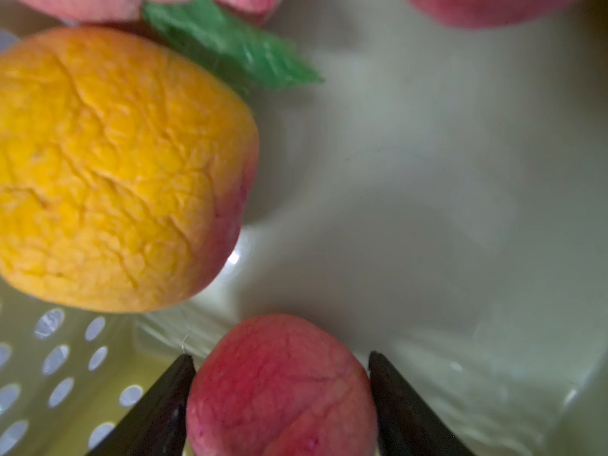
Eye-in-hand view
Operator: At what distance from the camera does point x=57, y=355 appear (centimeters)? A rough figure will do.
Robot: Point x=57, y=355 appears at a camera distance of 9 cm.
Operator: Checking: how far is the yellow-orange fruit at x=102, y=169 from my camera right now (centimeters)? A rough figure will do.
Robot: The depth of the yellow-orange fruit at x=102, y=169 is 5 cm.
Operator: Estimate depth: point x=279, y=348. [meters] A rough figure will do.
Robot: The camera is separated from point x=279, y=348 by 0.07 m.
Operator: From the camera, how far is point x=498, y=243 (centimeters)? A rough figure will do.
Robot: From where the picture was taken, point x=498, y=243 is about 9 cm away.
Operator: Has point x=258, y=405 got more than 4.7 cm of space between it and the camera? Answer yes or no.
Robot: yes
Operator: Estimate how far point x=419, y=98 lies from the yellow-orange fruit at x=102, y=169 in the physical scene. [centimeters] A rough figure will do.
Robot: The estimated distance from point x=419, y=98 to the yellow-orange fruit at x=102, y=169 is 8 cm.
